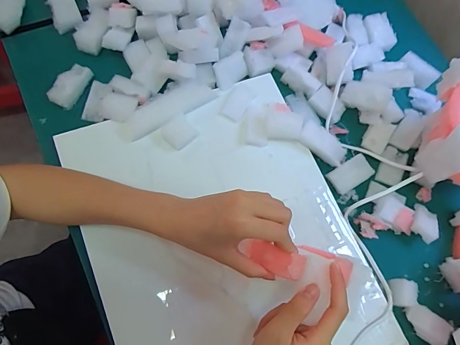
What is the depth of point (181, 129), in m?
0.41
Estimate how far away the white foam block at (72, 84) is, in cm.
42.0
